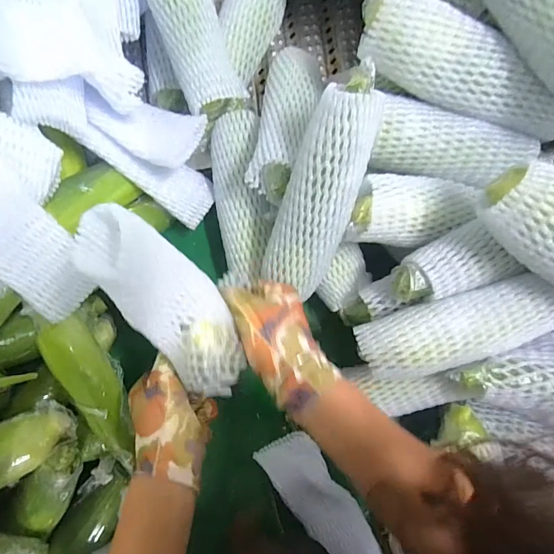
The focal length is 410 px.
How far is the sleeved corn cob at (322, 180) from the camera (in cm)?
39.3
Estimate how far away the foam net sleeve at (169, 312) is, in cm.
30.0
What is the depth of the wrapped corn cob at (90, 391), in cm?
43.4
